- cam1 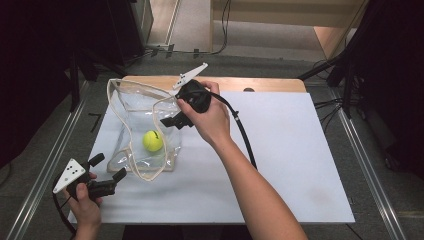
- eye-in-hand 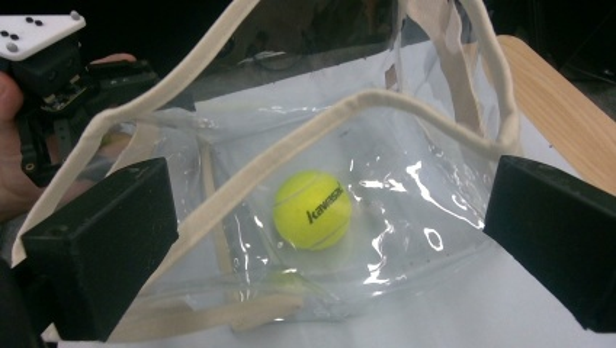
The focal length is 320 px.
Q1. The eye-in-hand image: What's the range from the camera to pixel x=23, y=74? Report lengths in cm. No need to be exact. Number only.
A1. 23

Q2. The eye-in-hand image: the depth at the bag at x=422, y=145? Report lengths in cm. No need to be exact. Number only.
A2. 33

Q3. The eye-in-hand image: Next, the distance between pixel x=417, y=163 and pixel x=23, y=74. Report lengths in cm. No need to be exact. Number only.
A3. 34

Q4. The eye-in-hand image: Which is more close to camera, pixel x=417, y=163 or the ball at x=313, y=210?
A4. ball at x=313, y=210

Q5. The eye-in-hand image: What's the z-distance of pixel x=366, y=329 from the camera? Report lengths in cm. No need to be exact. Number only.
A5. 25

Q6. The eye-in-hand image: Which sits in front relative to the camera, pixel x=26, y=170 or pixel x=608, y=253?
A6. pixel x=608, y=253

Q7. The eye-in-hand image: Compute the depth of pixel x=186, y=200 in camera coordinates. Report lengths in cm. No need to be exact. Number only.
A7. 33

